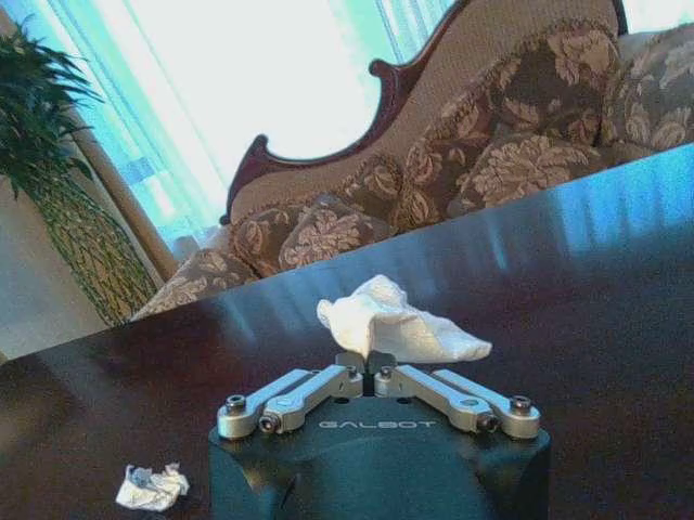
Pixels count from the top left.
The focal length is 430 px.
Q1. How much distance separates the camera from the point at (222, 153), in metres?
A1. Roughly 2.408 metres.

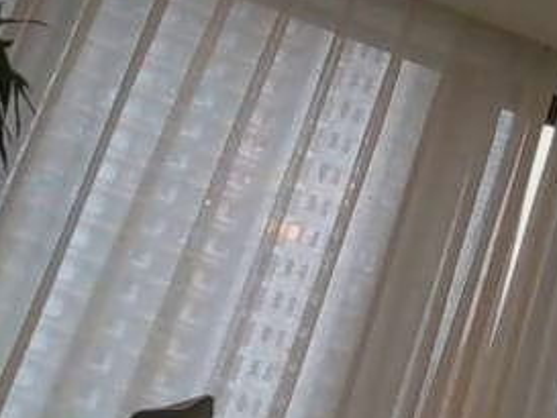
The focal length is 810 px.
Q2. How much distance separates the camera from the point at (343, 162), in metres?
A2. Roughly 2.552 metres.

